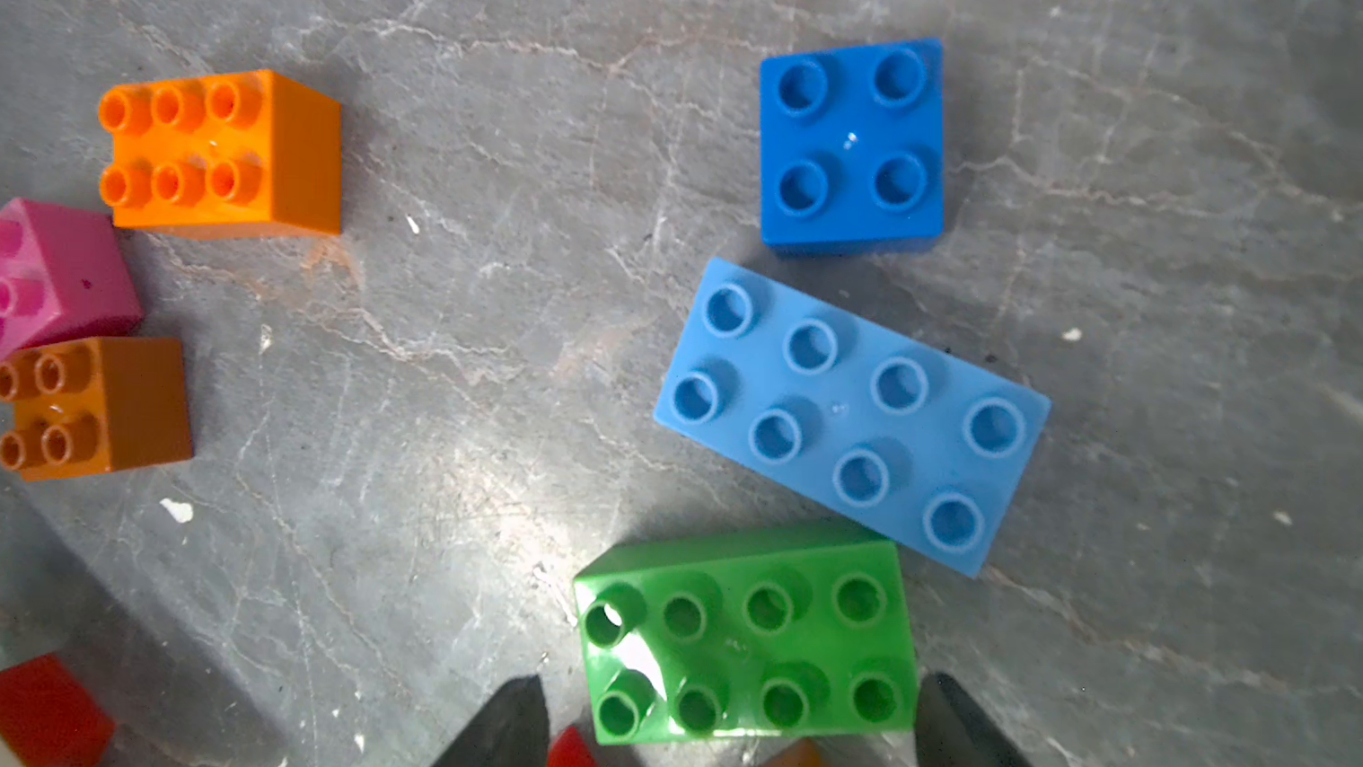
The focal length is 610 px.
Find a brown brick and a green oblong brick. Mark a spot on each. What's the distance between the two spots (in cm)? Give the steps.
Brown brick: pixel (97, 404), depth ≈ 14.9 cm
Green oblong brick: pixel (751, 639), depth ≈ 11.1 cm
Offset across the image ≈ 16.4 cm
Depth offset = 14.9 - 11.1 = 3.8 cm
Total distance = √(offset across the image² + depth offset²) = √(16.4² + 3.8²) = 16.8 cm
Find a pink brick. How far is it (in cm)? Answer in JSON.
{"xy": [38, 278], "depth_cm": 15.3}
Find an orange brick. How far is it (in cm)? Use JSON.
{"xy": [223, 153], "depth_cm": 13.8}
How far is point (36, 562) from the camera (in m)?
0.181
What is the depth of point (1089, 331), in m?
0.116
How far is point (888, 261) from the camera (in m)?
0.124
